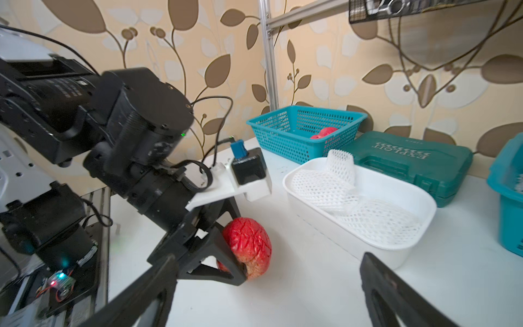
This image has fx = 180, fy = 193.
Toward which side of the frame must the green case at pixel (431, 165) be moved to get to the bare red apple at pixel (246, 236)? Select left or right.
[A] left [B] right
A
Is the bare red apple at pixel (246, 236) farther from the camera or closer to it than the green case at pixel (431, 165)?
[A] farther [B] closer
B
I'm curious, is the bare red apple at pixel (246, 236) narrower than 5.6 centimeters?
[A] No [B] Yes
B
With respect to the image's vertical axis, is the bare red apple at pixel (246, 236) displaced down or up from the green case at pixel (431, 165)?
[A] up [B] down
B
